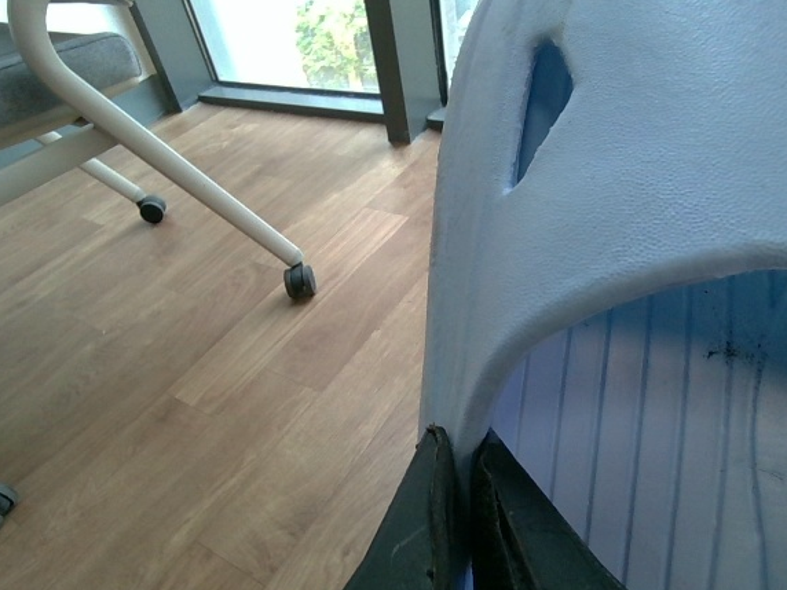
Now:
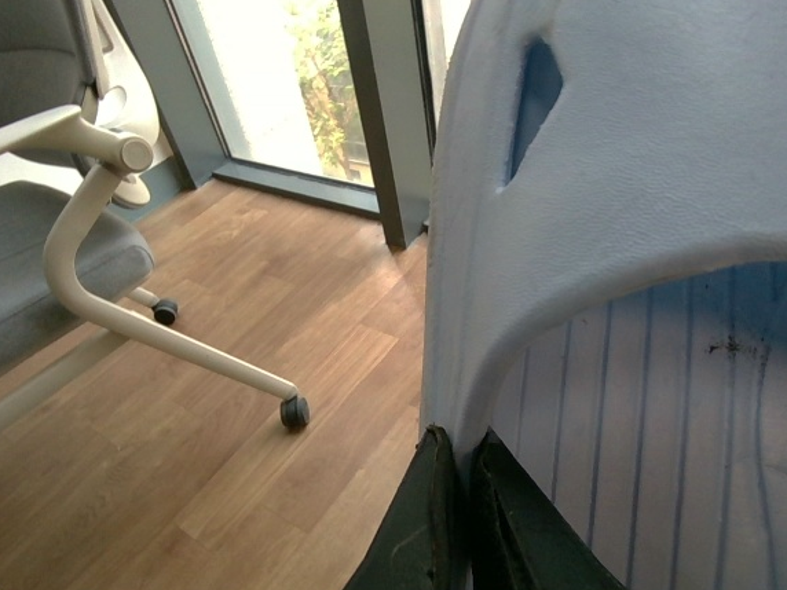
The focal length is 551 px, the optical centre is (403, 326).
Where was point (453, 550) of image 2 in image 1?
on the gripper
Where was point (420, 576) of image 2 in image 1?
on the gripper
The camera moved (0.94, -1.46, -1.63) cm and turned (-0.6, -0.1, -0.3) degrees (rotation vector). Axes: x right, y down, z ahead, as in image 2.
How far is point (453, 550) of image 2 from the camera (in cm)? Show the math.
In image 1: it moves with the camera, so can't triangulate
Estimated depth ≈ 7.3 cm
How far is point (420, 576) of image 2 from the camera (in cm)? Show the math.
In image 1: it moves with the camera, so can't triangulate
Estimated depth ≈ 6.3 cm
